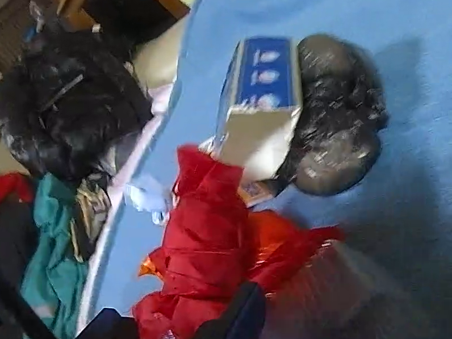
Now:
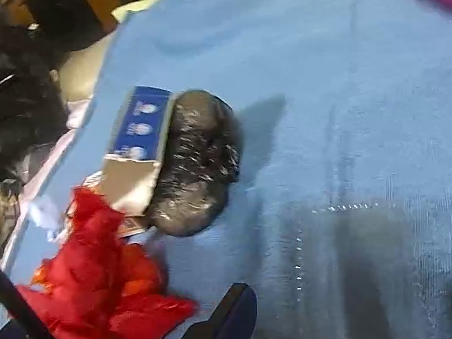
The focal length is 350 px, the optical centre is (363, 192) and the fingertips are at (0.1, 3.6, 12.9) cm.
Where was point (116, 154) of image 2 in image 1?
[242, 106]
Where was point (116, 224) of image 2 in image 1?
[236, 191]
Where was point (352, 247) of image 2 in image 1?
out of view
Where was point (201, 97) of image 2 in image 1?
[328, 40]
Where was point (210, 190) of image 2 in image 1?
[362, 137]
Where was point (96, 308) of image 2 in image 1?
[228, 273]
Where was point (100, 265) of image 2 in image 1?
[229, 225]
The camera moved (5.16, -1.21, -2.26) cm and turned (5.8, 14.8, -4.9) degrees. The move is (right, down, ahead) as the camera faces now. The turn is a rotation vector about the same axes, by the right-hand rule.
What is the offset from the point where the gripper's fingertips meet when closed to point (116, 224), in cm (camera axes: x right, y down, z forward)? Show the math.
In image 1: (236, 191)
Lens distortion: too large to triangulate
Estimated depth ≈ 16.5 cm
Right of the camera ≈ -14.3 cm
Down from the camera ≈ 1.8 cm
From the fingertips = (right, down, depth) − fingertips = (-14.3, 1.8, 16.5) − (0.1, 3.6, 12.9) = (-14.4, -1.8, 3.6) cm
Would closing now pinch that exact spot? no
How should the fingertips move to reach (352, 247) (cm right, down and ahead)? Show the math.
In image 1: out of view, so can't triangulate
Estimated depth ≈ 18.2 cm
Right of the camera = (x − centre x) × depth ÷ focal length = (352 − 363) × 18.2 ÷ 350 = -0.6 cm
Down from the camera = (y − centre y) × depth ÷ focal length = (247 − 192) × 18.2 ÷ 350 = 2.9 cm
From the fingertips = (right, down, depth) − fingertips = (-0.6, 2.9, 18.2) − (0.1, 3.6, 12.9) = (-0.7, -0.7, 5.3) cm
Would closing now pinch that exact spot? no
